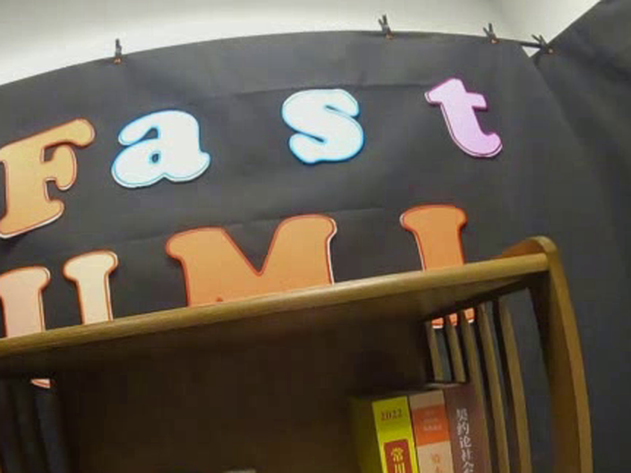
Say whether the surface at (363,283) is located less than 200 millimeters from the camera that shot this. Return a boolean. False
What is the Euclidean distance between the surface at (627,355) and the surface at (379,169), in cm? About 84.3 centimeters.
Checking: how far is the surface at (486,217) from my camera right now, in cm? About 118.4 centimeters.
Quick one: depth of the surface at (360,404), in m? About 0.543 meters.
